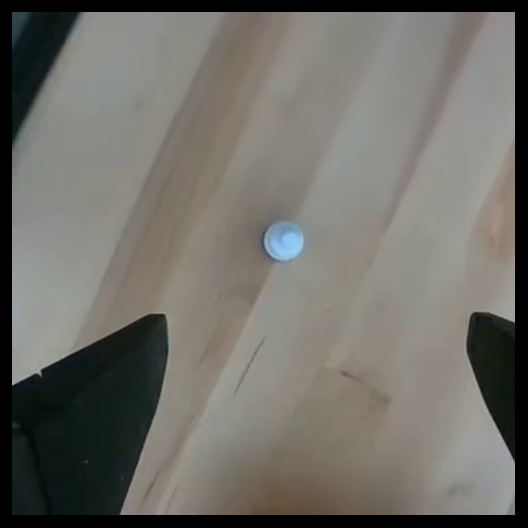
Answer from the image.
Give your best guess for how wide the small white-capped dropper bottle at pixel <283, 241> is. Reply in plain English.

Width-wise, the small white-capped dropper bottle at pixel <283, 241> comes in at 1.9 cm.

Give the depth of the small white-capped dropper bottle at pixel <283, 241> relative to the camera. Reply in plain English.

Looking through the camera, the small white-capped dropper bottle at pixel <283, 241> is about 19.2 cm away.

